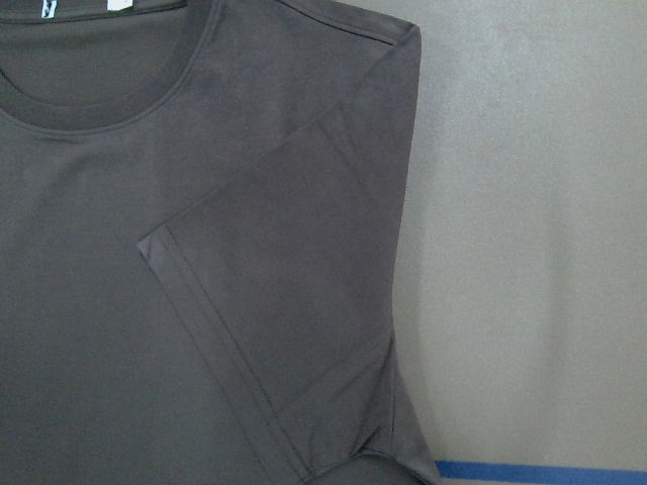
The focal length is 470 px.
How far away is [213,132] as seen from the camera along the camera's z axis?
29.5cm

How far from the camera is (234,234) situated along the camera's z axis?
0.946 ft

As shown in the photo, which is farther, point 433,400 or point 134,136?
point 134,136

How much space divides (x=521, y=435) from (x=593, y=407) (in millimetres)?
41

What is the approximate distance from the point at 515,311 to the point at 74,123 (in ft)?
0.99

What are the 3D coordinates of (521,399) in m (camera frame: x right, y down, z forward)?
(0.108, 0.087, 0.257)

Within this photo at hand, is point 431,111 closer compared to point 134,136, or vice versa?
point 431,111

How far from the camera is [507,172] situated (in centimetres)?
26.5

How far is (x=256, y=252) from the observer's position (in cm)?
28.5

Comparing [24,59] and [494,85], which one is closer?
[494,85]

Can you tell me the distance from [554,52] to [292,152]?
16.0cm

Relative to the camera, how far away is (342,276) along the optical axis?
0.28 m

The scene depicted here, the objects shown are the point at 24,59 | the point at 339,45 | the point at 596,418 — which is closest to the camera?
the point at 596,418

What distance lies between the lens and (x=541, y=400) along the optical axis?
0.837 feet

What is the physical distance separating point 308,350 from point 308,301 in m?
0.03

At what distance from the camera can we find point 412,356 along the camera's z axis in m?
0.27

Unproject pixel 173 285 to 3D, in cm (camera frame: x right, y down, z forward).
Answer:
(-9.5, 2.8, 29.2)

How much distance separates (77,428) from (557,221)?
0.32 m

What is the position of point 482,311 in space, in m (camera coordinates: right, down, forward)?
(0.089, 0.040, 0.263)

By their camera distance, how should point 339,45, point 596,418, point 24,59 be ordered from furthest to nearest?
1. point 24,59
2. point 339,45
3. point 596,418

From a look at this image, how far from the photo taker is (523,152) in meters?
0.26

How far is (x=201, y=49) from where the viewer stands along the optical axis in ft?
0.98

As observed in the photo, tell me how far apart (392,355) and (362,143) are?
12.4 centimetres
